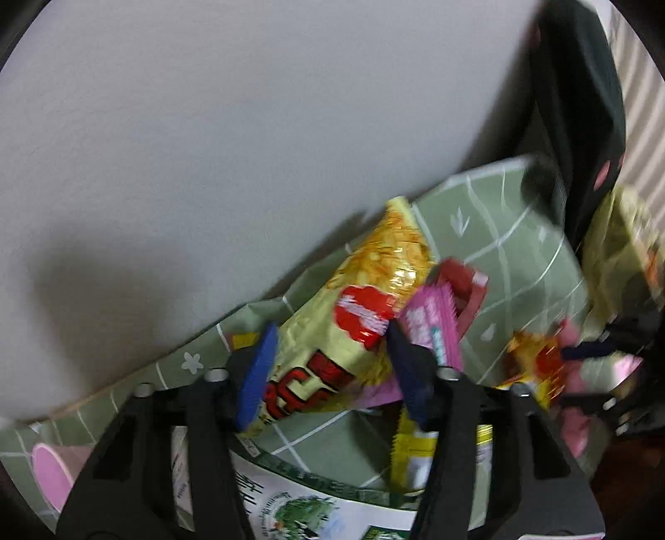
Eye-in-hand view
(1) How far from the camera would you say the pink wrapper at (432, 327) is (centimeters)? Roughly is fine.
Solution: approximately 13 cm
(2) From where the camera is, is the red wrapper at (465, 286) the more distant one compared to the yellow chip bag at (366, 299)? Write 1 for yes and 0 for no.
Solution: 1
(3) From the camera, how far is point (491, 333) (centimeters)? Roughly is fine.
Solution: approximately 18 cm
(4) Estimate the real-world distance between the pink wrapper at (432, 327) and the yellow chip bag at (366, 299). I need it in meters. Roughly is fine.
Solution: approximately 0.05 m
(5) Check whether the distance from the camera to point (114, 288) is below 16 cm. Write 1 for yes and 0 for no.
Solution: 1
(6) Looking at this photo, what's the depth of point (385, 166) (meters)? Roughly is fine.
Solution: approximately 0.14 m
